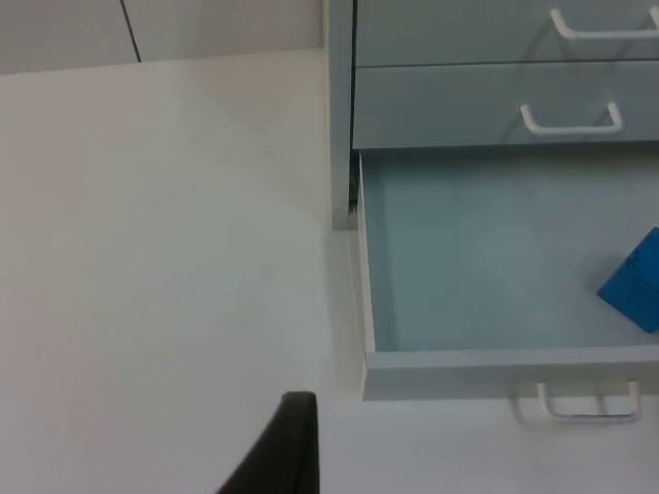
The light wall panel at [62, 31] lies at roughly 649 mm from the camera.
The spot at [401, 177] sits 566 mm from the camera.
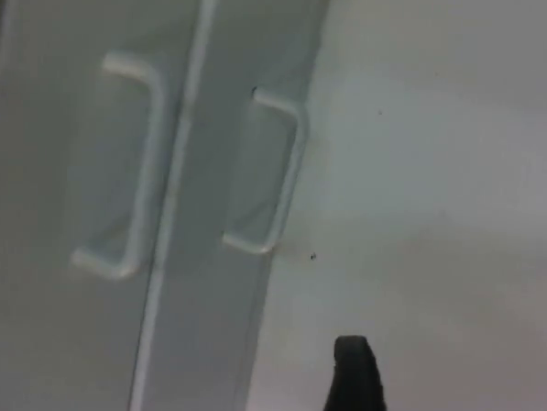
The bottom drawer at [270, 179] lies at roughly 283 mm from the camera.
The spot at [531, 283] sits 236 mm from the camera.
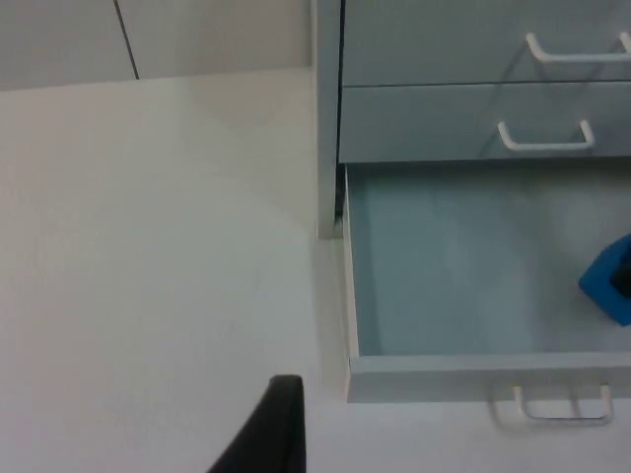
The desk at [149, 275] lies at roughly 539 mm from the camera.
The spot at [137, 371] sits 481 mm from the camera.
